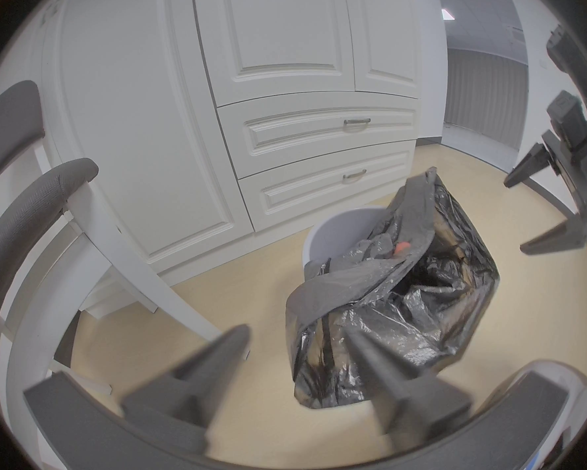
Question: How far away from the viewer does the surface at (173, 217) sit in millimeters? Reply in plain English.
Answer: 397 millimetres.

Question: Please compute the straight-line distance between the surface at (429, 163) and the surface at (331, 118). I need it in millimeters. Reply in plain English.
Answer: About 1166 millimetres, straight-line.

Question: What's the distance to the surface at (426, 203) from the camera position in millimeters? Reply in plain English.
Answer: Maybe 176 millimetres.

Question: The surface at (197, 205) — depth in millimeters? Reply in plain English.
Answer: I'd estimate 413 millimetres.

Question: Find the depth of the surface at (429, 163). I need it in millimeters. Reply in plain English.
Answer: Looks like 1064 millimetres.

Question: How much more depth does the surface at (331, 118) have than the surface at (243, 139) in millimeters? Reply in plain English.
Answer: Close to 57 millimetres.

